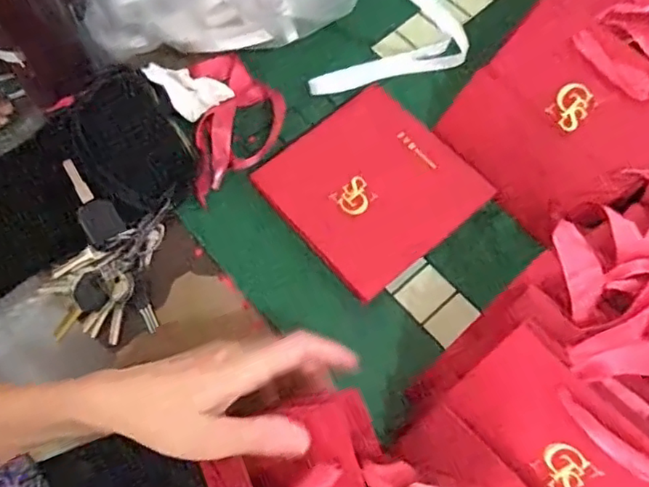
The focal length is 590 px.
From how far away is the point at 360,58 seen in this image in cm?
53.0

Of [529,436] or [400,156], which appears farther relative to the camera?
[400,156]

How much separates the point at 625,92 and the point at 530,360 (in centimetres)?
21.4

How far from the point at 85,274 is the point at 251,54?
0.230 m

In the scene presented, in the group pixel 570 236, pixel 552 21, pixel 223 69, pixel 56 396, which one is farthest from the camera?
pixel 223 69

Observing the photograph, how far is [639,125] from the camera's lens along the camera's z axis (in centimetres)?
42.5

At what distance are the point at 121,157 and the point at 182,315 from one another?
134 millimetres

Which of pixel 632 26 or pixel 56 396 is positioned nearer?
pixel 56 396

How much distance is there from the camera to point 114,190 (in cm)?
45.6

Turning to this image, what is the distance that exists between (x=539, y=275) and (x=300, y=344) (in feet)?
0.509

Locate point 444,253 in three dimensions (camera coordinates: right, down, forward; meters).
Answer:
(0.097, 0.008, 0.482)

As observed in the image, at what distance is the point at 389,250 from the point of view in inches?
17.88

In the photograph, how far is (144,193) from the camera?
0.460 m

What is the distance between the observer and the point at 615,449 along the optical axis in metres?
0.329

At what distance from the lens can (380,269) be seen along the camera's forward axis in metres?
0.448

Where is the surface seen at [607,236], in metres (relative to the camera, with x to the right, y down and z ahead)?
(0.184, -0.005, 0.394)

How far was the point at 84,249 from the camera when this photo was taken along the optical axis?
0.454 m

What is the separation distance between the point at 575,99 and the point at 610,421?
234 mm

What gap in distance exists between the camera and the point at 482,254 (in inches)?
18.75

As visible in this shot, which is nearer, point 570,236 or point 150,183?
point 570,236

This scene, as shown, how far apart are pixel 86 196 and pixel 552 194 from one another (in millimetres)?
361

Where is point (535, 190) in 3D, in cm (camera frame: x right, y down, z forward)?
(16.2, -4.1, 46.2)

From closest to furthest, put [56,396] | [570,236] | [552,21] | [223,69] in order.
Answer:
[56,396]
[570,236]
[552,21]
[223,69]
